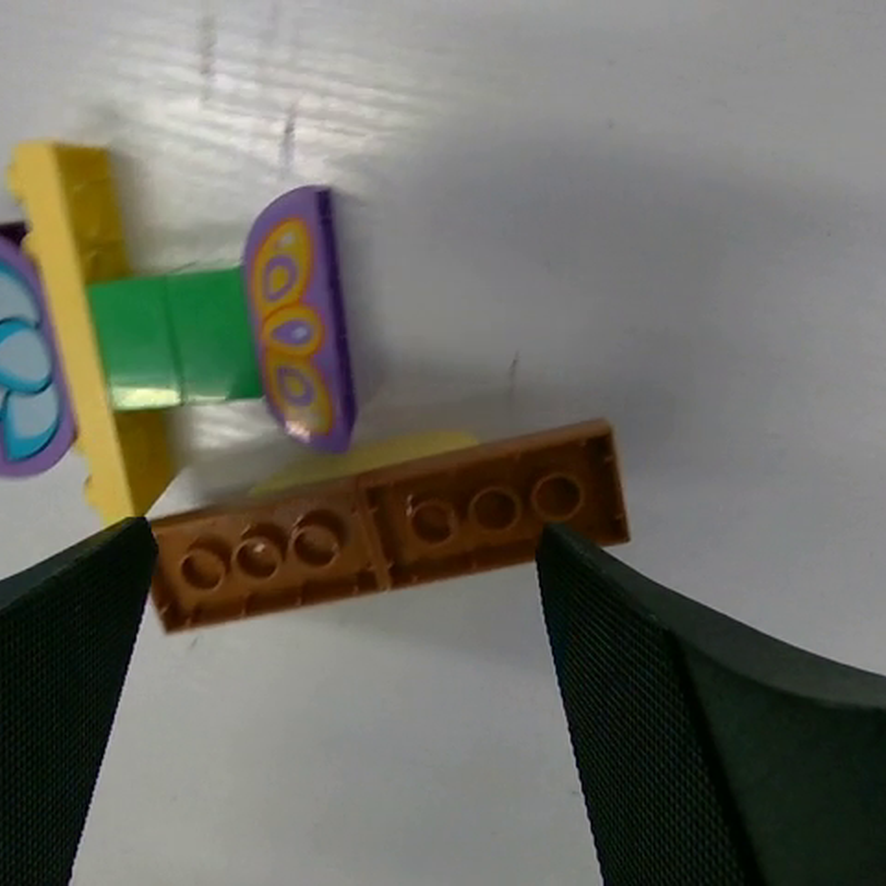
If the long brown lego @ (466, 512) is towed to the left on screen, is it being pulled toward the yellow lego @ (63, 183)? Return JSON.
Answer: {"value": "yes"}
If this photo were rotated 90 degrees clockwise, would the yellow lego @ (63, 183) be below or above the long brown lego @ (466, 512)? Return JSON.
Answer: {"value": "above"}
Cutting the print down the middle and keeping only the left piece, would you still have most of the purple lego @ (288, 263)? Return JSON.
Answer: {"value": "yes"}
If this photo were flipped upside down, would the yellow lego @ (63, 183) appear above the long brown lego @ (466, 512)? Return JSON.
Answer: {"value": "no"}
